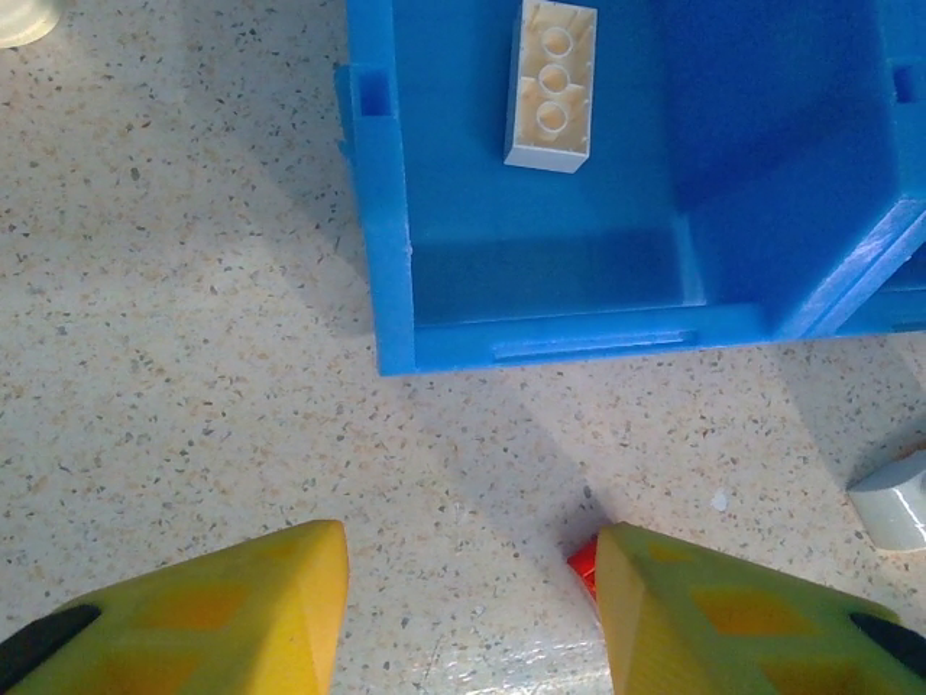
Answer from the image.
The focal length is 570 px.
Q1. Is the cream brick near (550, 83) on the left or right of the gripper as seen in the photo?
A1. Right

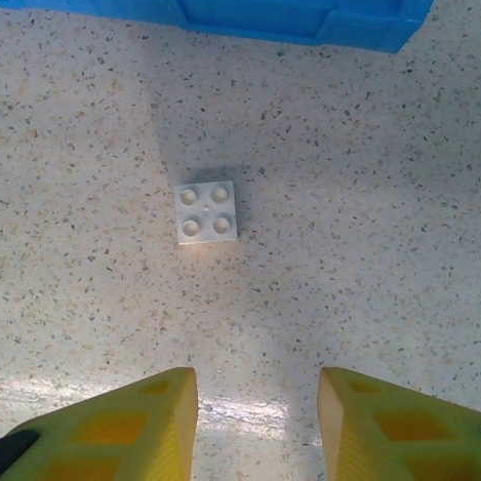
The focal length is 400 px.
Q2. Is the white brick near (206, 213) on the left or right of the gripper as seen in the photo?
A2. Left

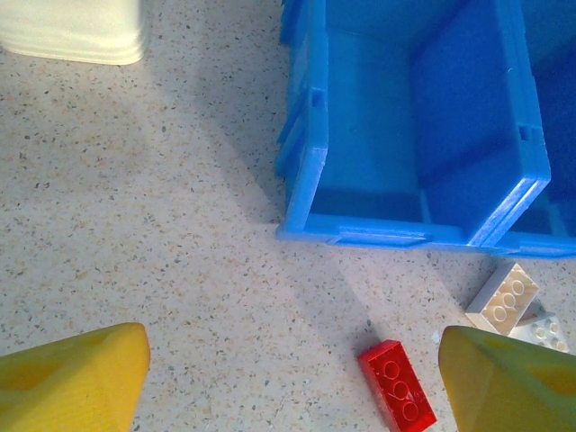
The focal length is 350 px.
Q3. Is the white brick near (503, 298) on the left or right of the gripper as seen in the photo?
A3. Right

